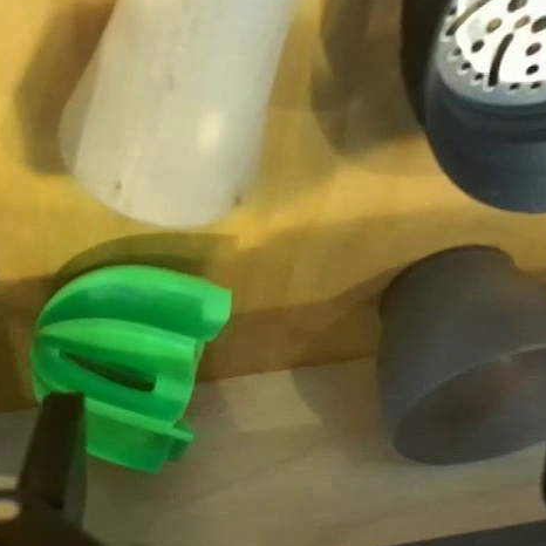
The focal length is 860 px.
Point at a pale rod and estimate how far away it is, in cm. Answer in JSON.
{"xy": [202, 56], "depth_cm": 15.5}
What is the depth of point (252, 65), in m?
0.159
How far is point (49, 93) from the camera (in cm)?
20.2
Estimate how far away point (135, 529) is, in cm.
28.8
